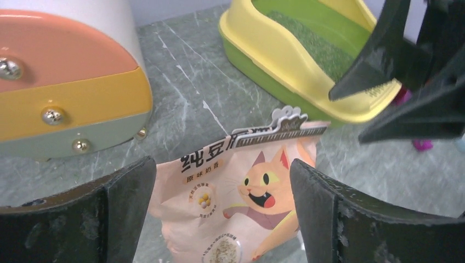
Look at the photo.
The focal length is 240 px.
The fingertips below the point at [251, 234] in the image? no
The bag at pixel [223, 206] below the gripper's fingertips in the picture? yes
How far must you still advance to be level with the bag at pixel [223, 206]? 2.9 centimeters
